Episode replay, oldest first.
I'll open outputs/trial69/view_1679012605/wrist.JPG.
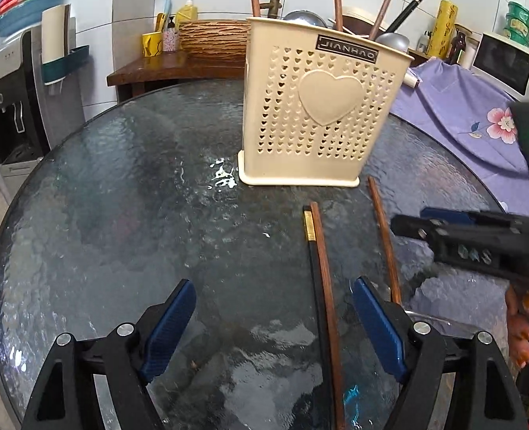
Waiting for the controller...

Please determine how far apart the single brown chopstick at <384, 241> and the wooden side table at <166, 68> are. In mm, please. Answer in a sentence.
The estimated distance from the wooden side table at <166, 68> to the single brown chopstick at <384, 241> is 730 millimetres.
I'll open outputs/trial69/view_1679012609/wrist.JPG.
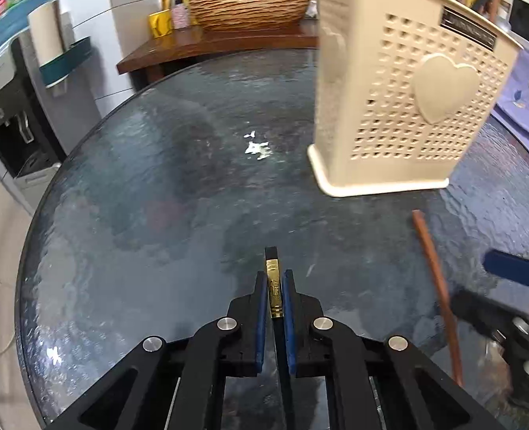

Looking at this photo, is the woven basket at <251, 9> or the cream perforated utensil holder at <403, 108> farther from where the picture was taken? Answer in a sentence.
Comparing the cream perforated utensil holder at <403, 108> and the woven basket at <251, 9>, the more distant object is the woven basket.
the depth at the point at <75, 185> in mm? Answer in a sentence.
Seen from the camera, the point at <75, 185> lies at a depth of 204 millimetres.
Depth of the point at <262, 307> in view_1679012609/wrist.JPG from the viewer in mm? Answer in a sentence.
The point at <262, 307> in view_1679012609/wrist.JPG lies at roughly 91 millimetres from the camera.
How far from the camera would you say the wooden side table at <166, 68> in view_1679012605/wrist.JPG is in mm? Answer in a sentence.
Looking through the camera, the wooden side table at <166, 68> in view_1679012605/wrist.JPG is about 589 millimetres away.
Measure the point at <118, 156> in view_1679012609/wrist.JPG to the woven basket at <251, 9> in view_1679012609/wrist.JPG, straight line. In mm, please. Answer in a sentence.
The segment joining the point at <118, 156> in view_1679012609/wrist.JPG and the woven basket at <251, 9> in view_1679012609/wrist.JPG has a length of 534 millimetres.
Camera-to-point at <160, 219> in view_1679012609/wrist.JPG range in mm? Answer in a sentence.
The estimated depth of the point at <160, 219> in view_1679012609/wrist.JPG from the camera is 173 millimetres.
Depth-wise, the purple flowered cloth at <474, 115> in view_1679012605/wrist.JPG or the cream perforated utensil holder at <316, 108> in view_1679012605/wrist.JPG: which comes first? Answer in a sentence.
Checking the purple flowered cloth at <474, 115> in view_1679012605/wrist.JPG against the cream perforated utensil holder at <316, 108> in view_1679012605/wrist.JPG, the one with less depth is the cream perforated utensil holder.
